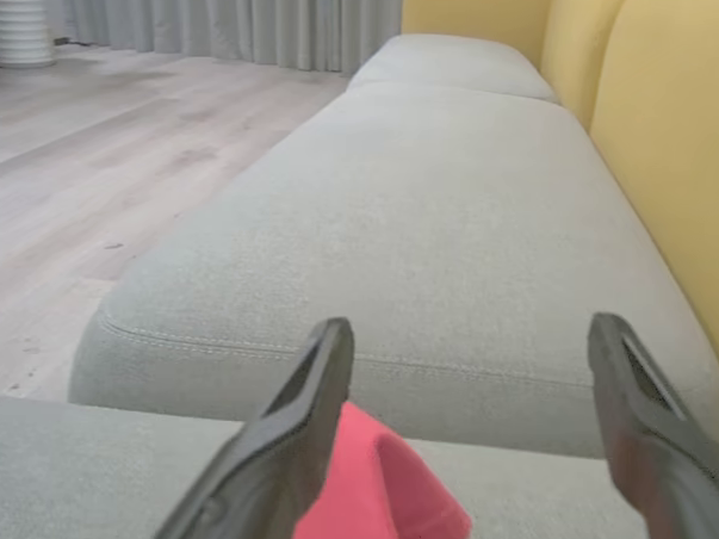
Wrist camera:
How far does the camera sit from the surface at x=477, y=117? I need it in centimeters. Approximately 106.0 centimeters.
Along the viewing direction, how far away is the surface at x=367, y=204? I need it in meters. It's roughly 0.646 meters from the lens.
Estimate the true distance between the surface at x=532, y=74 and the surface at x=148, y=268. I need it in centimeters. They're about 144.0 centimeters apart.
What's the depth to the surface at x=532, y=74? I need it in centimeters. Depth: 168.1 centimeters.
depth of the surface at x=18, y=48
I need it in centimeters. Somewhere near 302.7 centimeters.
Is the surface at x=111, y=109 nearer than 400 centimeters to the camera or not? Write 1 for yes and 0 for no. 1
